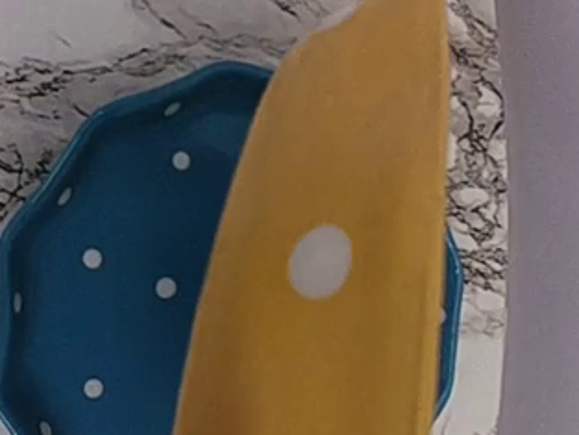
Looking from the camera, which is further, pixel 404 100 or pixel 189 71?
pixel 189 71

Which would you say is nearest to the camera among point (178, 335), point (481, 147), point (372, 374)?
point (372, 374)

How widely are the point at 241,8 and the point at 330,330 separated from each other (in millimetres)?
216

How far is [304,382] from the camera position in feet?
0.21

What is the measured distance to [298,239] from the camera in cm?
6.9

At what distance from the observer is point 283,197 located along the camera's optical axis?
0.239 feet

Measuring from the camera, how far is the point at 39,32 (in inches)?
8.48

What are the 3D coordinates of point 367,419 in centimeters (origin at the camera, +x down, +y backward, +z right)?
(1.9, -5.9, 0.8)

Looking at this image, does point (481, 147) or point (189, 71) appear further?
point (481, 147)

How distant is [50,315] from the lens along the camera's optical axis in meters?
0.21

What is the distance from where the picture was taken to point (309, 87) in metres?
0.08

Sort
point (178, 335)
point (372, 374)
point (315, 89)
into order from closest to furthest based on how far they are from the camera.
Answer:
1. point (372, 374)
2. point (315, 89)
3. point (178, 335)

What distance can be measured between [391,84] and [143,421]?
0.19 meters

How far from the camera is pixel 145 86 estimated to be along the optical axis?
235mm

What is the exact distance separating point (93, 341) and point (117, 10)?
12.5cm

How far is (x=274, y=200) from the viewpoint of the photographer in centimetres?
7.4

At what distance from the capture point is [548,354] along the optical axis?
319 mm

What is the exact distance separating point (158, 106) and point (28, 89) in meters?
0.05

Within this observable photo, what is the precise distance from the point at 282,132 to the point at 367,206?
0.060 ft

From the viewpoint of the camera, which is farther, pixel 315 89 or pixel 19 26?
pixel 19 26

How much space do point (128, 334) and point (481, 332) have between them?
18.9cm

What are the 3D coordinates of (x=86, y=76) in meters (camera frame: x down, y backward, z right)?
(-0.052, -0.224, -0.075)

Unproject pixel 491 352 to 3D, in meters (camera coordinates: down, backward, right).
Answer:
(0.072, -0.325, 0.108)
